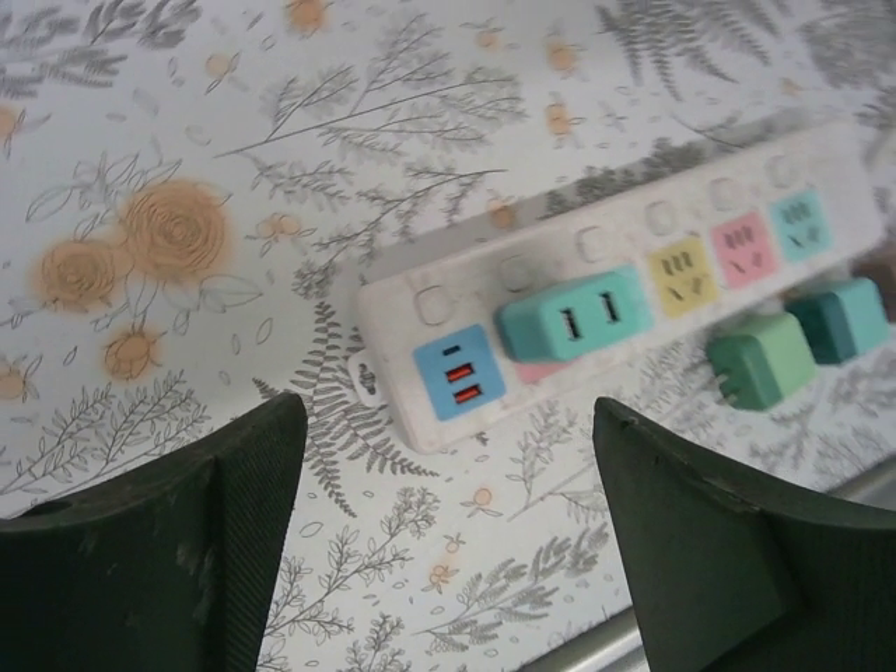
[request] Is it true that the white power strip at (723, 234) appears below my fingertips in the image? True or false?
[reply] False.
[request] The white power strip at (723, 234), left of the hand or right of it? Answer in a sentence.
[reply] Relative to my fingers, the white power strip at (723, 234) is on my right.
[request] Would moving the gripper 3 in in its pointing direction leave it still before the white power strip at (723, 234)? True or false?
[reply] True
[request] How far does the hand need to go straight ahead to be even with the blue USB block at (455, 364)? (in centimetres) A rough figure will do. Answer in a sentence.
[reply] Looking down the gripper's axis, the fingertips are behind the blue USB block at (455, 364) by 6 cm.
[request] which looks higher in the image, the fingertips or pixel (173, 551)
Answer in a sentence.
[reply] The fingertips are higher in the image.
